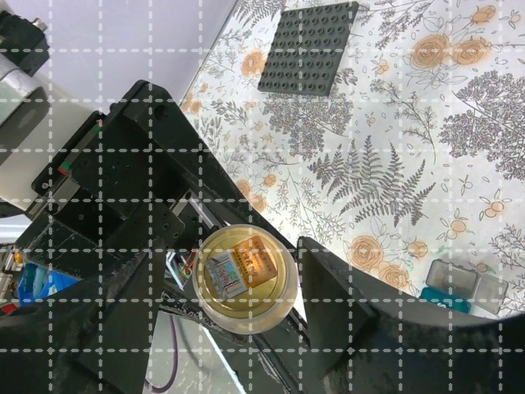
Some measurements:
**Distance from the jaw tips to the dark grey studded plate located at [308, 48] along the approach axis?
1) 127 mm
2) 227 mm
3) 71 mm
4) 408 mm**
4

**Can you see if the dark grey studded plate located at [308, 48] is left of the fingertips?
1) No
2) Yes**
1

